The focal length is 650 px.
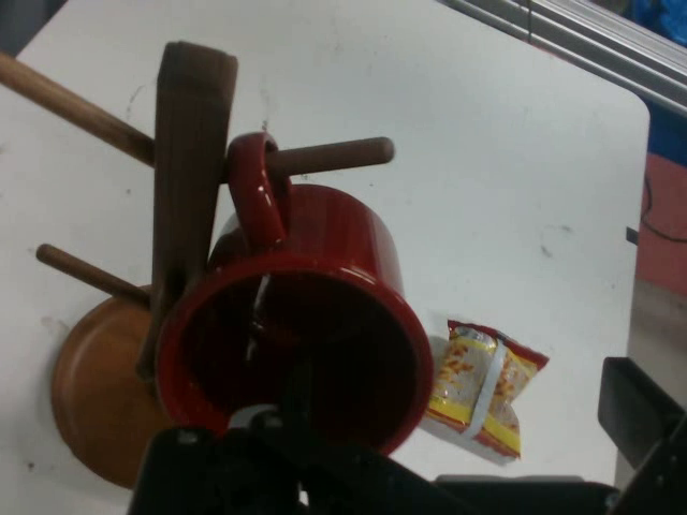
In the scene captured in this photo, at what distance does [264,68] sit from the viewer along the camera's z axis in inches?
24.41

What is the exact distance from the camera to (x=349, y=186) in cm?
57.9

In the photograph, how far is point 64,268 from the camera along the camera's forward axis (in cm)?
30.3

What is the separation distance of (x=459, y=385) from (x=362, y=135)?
0.836 ft

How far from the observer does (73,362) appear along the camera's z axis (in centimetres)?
43.3

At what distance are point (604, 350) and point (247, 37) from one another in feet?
1.442

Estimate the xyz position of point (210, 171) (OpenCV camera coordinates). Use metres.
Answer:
(-0.045, -0.029, 0.217)

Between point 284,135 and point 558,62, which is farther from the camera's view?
point 558,62

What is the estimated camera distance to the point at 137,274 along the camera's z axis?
1.597 ft

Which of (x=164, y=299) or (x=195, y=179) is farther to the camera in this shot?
(x=164, y=299)

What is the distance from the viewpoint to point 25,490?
398 mm

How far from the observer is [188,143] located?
0.207m

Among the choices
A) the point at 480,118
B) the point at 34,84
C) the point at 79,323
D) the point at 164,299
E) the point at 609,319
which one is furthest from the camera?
the point at 480,118

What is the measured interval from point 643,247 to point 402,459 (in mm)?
861

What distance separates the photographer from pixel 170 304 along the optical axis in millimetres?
260

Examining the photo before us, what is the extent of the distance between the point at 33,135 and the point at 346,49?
30.7cm

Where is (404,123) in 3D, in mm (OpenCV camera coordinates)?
(58, -130, 633)

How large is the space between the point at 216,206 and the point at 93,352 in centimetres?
25.1

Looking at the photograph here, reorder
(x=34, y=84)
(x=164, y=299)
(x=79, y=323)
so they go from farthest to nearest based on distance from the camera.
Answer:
(x=79, y=323) > (x=164, y=299) > (x=34, y=84)

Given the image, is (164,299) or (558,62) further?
(558,62)

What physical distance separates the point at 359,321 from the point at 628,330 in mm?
384

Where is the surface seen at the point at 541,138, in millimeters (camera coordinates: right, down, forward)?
(203, -122, 672)

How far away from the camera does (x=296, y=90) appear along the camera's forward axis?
2.024ft
